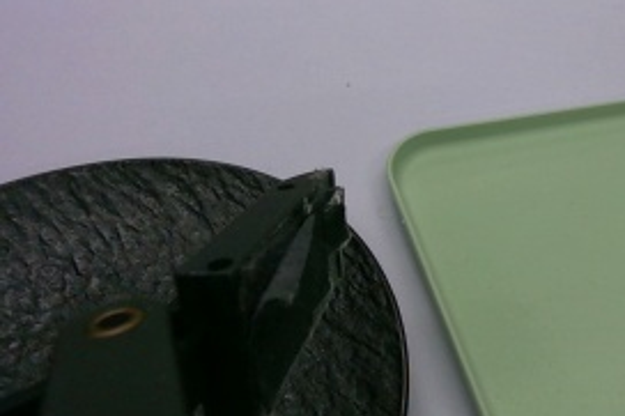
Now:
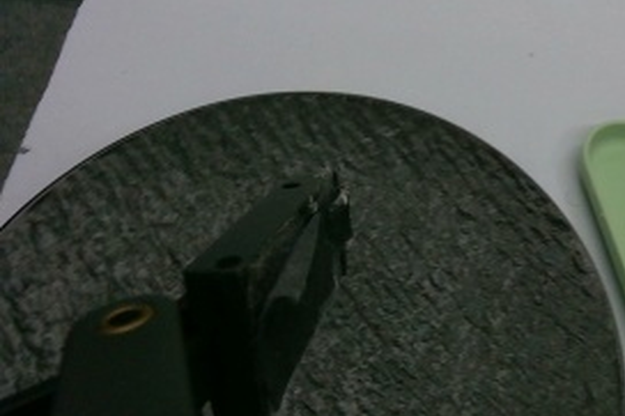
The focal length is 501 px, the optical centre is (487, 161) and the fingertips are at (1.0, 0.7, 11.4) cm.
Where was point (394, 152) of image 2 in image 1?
[179, 206]
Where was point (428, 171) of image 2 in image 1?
[217, 216]
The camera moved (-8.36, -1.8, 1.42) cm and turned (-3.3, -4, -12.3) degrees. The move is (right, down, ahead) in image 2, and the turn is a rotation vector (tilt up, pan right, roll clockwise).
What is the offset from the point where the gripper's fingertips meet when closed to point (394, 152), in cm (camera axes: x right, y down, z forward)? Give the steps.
In image 1: (179, 206)
Lens distortion: small
With the camera's turn undone = (179, 206) rotated by (3.3, 4, 12.3) degrees = (226, 116)
Parallax in x = 226 - 394 = -168 px
Pixels from centre = 226 - 487 = -261 px
Depth = (focal length * move right - pixels from centre * move ahead) / parallax = (501 * (-8.36) - (-261) * 1.42) / (-168) = (-4188.36 - (-370.62)) / (-168) = -3817.74 / (-168) = 22.7 cm
Right of the camera = (x - centre x) * depth / focal length = (394 - 487) * 22.7 / 501 = -4.2 cm
Down from the camera = (y - centre y) * depth / focal length = (152 - 161) * 22.7 / 501 = -0.4 cm
Offset = (right, down, depth) - fingertips = (-4.2, -0.4, 22.7) - (1.0, 0.7, 11.4) = (-5.2, -1.1, 11.3) cm
If I closed now, would that point be between the fingertips? no
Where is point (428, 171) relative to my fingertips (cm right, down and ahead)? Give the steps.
In image 1: (217, 216)
Lens distortion: small
With the camera's turn undone = (217, 216) rotated by (3.3, 4, 12.3) degrees = (258, 133)
Parallax in x = 258 - 428 = -170 px
Pixels from centre = 258 - 487 = -229 px
Depth = (focal length * move right - pixels from centre * move ahead) / parallax = (501 * (-8.36) - (-229) * 1.42) / (-170) = (-4188.36 - (-325.18)) / (-170) = -3863.18 / (-170) = 22.7 cm
Right of the camera = (x - centre x) * depth / focal length = (428 - 487) * 22.7 / 501 = -2.7 cm
Down from the camera = (y - centre y) * depth / focal length = (171 - 161) * 22.7 / 501 = 0.5 cm
Offset = (right, down, depth) - fingertips = (-2.7, 0.5, 22.7) - (1.0, 0.7, 11.4) = (-3.7, -0.2, 11.3) cm
If I closed now, would that point be between the fingertips? no
